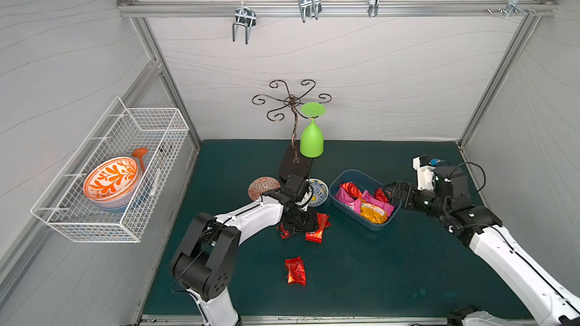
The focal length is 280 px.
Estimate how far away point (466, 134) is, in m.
1.217
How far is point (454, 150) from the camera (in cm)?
123.1
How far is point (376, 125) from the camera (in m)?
1.199
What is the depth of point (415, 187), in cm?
70.7
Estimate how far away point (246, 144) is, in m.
1.252
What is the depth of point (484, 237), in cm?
52.6
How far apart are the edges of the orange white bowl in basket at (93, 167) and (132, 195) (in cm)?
12.7
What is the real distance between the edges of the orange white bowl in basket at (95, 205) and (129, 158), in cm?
12.1
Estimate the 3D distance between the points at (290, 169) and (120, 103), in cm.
58.6
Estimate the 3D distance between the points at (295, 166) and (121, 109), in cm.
60.0
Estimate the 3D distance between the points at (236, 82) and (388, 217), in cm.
73.5
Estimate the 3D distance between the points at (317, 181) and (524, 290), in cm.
70.2
